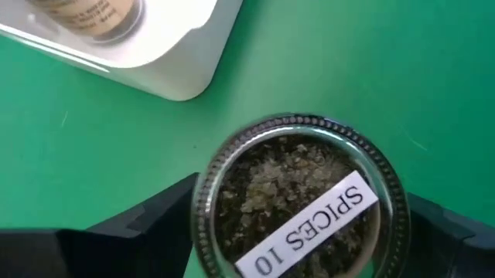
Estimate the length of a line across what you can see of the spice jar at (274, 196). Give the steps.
Actual size ≈ 5.9 cm
Opposite edges: (194, 196), (404, 196)
Size in the image = 404 − 194 = 210 px
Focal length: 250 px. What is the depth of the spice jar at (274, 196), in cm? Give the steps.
Distance = focal length × actual size / size in the image = 250 × 5.9 / 210 = 7.0 cm
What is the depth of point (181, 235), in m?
0.080
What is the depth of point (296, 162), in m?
0.070
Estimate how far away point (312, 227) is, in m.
0.065
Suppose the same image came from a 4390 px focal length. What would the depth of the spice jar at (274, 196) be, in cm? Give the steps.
Distance = focal length × actual size / size in the image = 4390 × 5.9 / 210 = 123.3 cm
